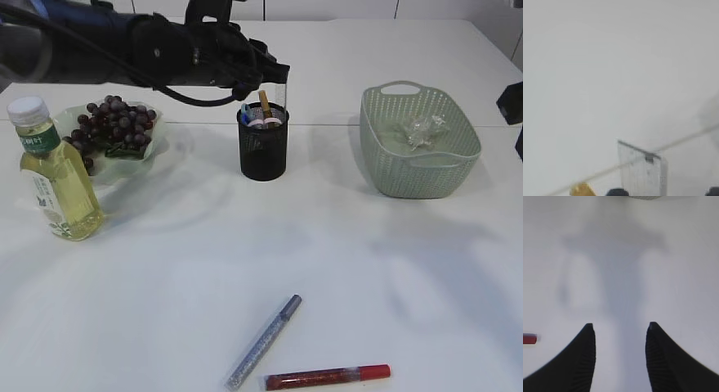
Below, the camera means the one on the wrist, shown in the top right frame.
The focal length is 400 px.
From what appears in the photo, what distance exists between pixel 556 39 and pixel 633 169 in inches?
15.70

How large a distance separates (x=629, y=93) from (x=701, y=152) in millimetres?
124

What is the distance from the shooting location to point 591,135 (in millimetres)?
436

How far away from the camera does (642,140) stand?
42.6cm

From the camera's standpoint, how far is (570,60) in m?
0.547

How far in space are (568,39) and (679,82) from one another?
0.185 metres

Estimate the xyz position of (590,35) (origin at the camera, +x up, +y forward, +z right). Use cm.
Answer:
(9.2, 59.3, -4.4)

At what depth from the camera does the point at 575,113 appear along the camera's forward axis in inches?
18.32

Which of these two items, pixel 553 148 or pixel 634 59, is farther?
pixel 634 59

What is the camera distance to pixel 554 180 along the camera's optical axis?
0.392m

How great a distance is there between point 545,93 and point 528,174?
0.124 m

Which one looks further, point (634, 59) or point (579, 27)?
point (579, 27)

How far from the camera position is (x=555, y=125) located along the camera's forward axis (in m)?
0.451

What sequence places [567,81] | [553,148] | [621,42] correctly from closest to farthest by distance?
[553,148] → [567,81] → [621,42]

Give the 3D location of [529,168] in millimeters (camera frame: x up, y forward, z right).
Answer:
(-71, 406, -91)

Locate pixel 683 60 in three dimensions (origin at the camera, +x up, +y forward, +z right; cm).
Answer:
(5.1, 53.5, 8.4)

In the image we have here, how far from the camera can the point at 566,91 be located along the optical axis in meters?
0.495

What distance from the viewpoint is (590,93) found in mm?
491

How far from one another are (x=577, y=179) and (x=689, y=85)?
192 mm

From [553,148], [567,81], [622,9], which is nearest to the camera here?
[553,148]

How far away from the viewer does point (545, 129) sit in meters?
0.447

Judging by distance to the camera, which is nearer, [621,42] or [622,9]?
[621,42]

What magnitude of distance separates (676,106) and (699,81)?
0.058 m
